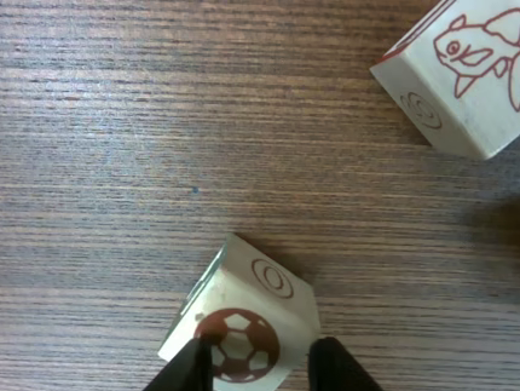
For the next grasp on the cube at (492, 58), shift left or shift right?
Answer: It's right for the cube at (492, 58).
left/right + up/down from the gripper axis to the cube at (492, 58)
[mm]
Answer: Go 47 millimetres right and 66 millimetres up.
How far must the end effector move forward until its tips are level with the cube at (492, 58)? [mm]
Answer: Around 15 millimetres forward.
